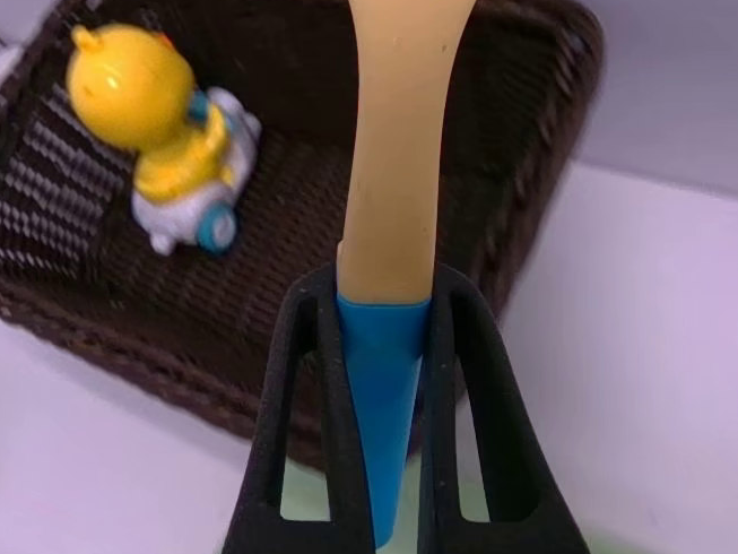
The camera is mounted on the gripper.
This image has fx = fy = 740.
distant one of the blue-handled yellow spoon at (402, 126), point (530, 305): Point (530, 305)
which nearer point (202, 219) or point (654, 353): Point (654, 353)
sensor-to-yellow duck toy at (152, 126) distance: 342 mm
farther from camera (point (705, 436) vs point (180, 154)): Point (180, 154)
